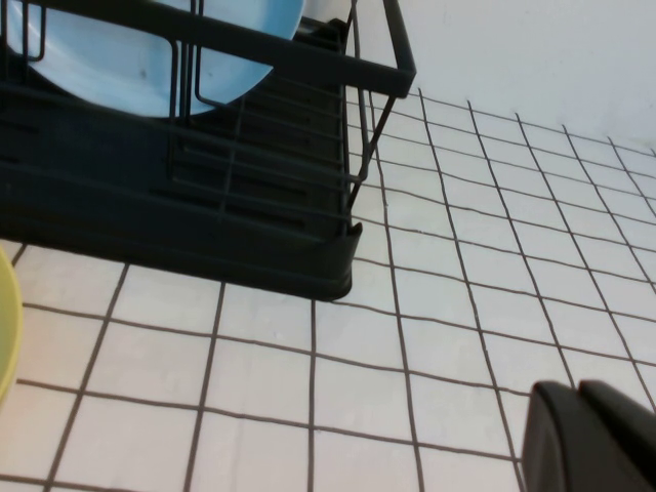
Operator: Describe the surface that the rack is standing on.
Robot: It is a white surface with a grid of thin dark lines.
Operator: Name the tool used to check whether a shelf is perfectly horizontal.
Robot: A spirit level
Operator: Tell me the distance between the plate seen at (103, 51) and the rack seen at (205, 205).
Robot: 4.1 in
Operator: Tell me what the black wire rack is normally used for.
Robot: It is normally used for holding dishes while they drain and dry.
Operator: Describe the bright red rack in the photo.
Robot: The rack is not red; it is black, with thin bars and a solid lower tray.
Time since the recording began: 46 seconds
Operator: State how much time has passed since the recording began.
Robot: 46 seconds have passed since the recording began.
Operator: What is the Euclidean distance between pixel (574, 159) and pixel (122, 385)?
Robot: 14.0 in
